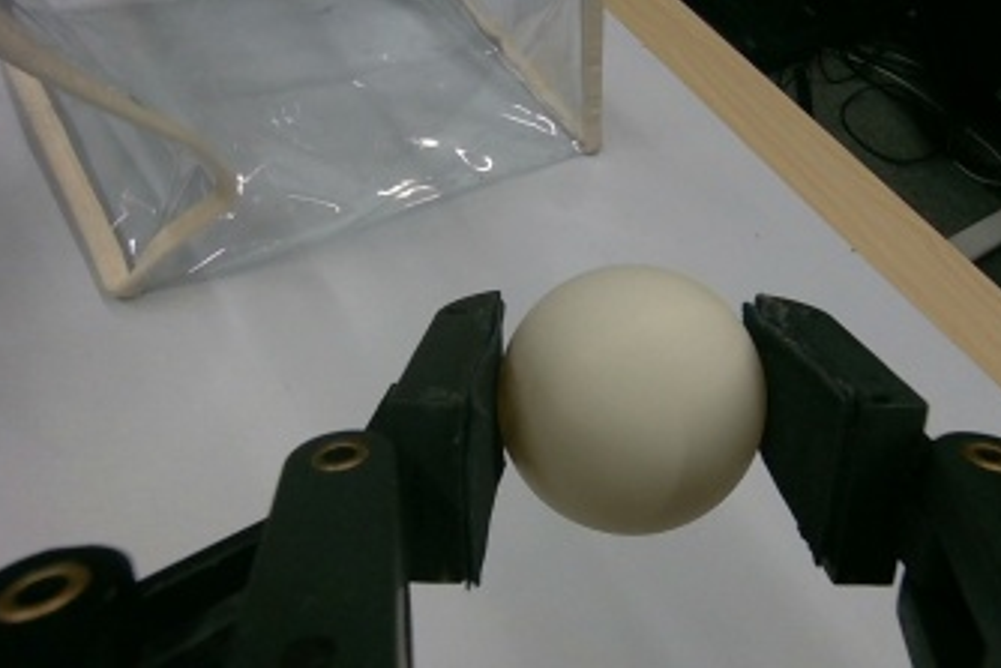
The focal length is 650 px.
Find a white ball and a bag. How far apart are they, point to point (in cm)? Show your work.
White ball: pixel (639, 456), depth ≈ 7.9 cm
Bag: pixel (268, 91), depth ≈ 34.9 cm
Gap in the image plane ≈ 21.9 cm
Depth gap = 34.9 - 7.9 = 27.0 cm
Straight-line distance = sqrt(gap in the image plane^2 + depth gap^2) = sqrt(21.9^2 + 27.0^2) = 34.8 cm
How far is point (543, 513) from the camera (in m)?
0.249
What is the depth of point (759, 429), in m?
0.088
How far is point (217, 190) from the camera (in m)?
0.250
